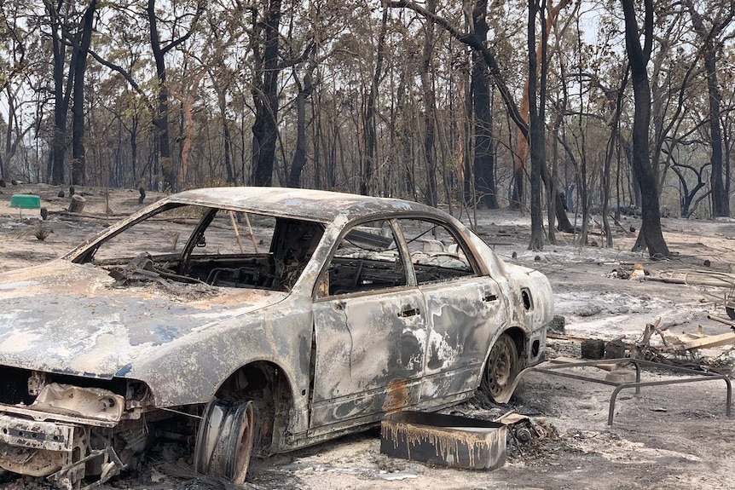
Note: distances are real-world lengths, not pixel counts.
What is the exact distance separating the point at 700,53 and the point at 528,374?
50.7 ft

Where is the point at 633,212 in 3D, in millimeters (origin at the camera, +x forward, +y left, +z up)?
(37688, -10707, 1302)

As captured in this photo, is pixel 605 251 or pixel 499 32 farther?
pixel 499 32

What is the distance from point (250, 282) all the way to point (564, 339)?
370 cm

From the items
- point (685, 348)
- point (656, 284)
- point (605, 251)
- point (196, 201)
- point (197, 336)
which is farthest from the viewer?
point (605, 251)

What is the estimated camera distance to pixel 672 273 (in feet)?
51.4

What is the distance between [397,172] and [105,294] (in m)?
19.4

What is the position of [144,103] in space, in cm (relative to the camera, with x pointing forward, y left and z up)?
(3416, 812, 515)

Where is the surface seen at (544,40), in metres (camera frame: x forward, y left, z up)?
(20.56, -3.88, 4.49)

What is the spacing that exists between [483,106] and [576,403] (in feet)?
96.1

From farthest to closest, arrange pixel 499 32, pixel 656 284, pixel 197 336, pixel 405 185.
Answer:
pixel 405 185
pixel 499 32
pixel 656 284
pixel 197 336

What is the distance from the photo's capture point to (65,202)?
25156mm

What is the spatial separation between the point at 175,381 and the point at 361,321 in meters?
1.34

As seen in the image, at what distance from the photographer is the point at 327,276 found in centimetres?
510

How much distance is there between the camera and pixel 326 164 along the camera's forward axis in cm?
2784

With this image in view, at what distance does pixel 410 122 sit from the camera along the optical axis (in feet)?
71.7

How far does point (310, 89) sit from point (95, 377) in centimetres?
2218

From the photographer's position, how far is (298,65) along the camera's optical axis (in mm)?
27797

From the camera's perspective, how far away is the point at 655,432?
6113 millimetres

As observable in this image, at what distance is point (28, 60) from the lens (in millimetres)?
44625

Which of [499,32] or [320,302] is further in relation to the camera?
[499,32]

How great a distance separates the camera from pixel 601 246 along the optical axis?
2142 cm

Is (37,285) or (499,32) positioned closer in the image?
(37,285)
